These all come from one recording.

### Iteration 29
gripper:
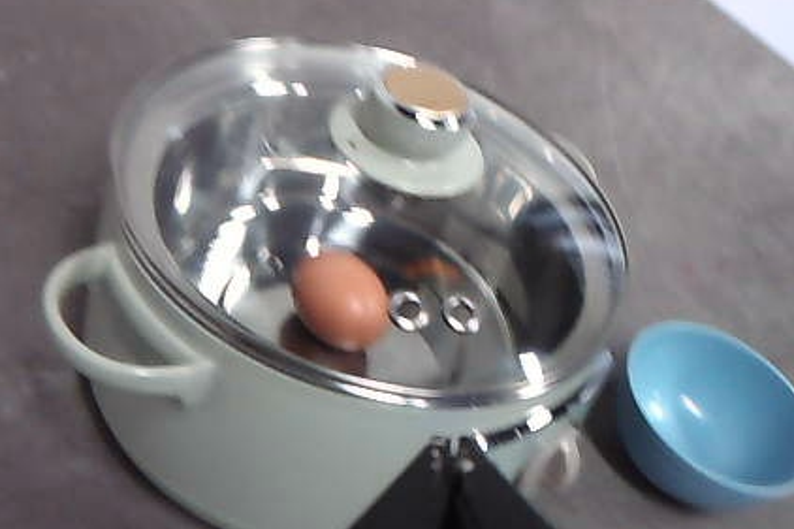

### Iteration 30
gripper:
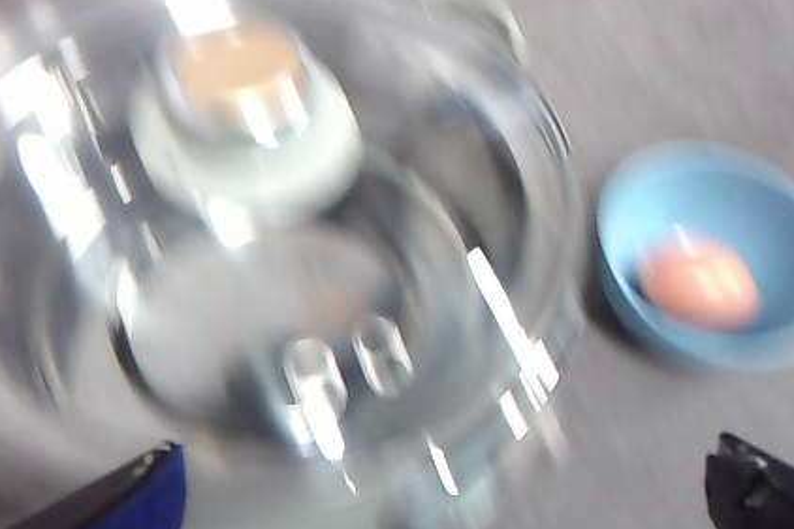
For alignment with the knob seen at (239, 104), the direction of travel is left.
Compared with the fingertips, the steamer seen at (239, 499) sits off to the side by 64mm left.
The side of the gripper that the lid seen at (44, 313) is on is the left.
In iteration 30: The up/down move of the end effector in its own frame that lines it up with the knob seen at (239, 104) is 35mm up.
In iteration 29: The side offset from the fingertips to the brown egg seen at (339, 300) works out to 53mm left.
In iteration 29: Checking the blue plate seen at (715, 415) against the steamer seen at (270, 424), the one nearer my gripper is the steamer.
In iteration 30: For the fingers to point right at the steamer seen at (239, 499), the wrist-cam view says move down.
